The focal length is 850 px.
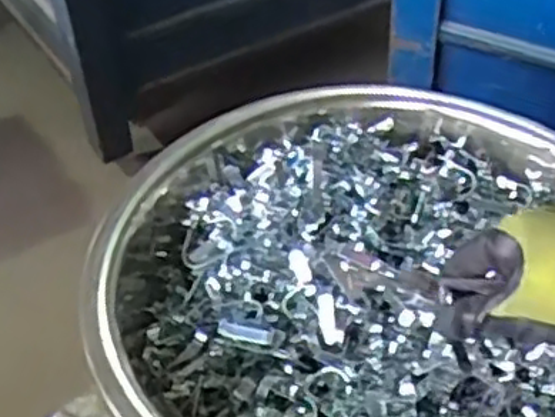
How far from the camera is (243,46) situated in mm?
1712

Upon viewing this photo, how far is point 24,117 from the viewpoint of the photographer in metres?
1.882

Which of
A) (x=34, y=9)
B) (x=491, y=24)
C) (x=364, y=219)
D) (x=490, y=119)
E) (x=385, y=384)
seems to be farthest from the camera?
(x=34, y=9)

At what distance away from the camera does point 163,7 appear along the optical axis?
1.576m

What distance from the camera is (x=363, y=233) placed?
1.973ft

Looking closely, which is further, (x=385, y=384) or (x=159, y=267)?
(x=159, y=267)

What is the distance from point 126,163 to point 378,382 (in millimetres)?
1269

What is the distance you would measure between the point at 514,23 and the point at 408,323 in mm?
540

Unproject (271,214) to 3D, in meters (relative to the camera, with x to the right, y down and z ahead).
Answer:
(-0.003, 0.005, 0.612)

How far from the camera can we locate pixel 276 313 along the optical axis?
0.582 meters

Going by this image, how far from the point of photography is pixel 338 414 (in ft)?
1.738

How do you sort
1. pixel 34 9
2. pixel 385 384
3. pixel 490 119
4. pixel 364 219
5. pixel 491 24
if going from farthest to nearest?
pixel 34 9
pixel 491 24
pixel 490 119
pixel 364 219
pixel 385 384

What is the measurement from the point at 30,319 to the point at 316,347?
933 millimetres

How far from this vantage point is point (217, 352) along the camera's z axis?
1.854 ft

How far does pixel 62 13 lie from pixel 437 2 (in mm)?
736

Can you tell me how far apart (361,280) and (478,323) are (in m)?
0.115

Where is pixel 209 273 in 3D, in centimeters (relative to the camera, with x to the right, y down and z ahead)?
(-4.7, 4.6, 60.8)

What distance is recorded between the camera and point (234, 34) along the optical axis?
1695mm

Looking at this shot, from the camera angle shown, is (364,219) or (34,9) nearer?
(364,219)

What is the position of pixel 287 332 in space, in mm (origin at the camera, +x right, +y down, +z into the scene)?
(7, 84, 579)

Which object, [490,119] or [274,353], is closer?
[274,353]

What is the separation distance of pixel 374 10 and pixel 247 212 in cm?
122.2

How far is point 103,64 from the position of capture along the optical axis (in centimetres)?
156.2
